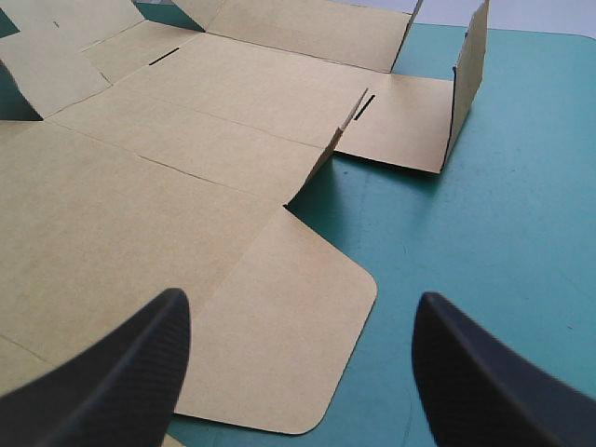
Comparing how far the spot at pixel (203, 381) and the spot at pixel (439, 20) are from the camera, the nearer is the spot at pixel (203, 381).
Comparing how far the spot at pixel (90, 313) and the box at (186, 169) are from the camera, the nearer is the spot at pixel (90, 313).
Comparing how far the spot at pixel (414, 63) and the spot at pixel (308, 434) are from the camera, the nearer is the spot at pixel (308, 434).
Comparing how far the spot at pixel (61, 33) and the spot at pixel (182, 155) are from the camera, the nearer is the spot at pixel (182, 155).
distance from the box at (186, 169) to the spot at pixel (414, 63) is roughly 338mm
